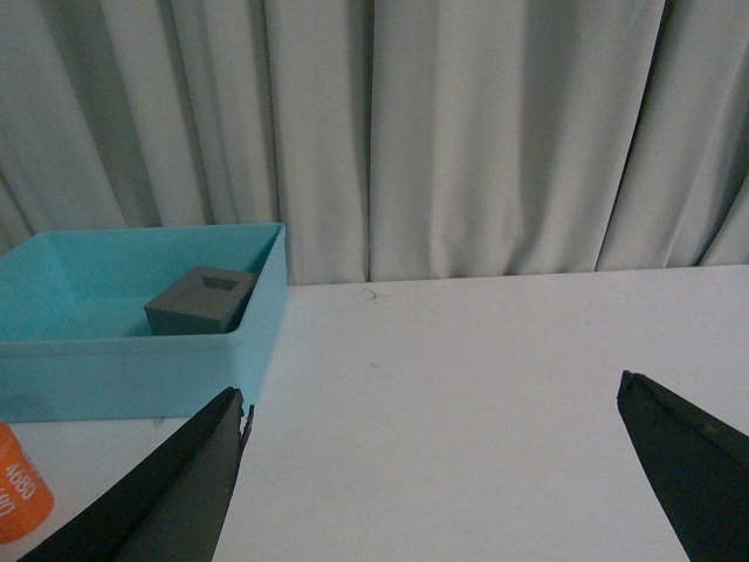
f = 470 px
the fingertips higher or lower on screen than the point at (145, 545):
Higher
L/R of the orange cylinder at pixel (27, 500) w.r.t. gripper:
Left
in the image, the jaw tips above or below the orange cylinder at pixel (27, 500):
Above
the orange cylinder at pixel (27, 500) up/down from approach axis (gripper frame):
Down 24 cm
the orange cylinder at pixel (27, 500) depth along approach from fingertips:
14 cm
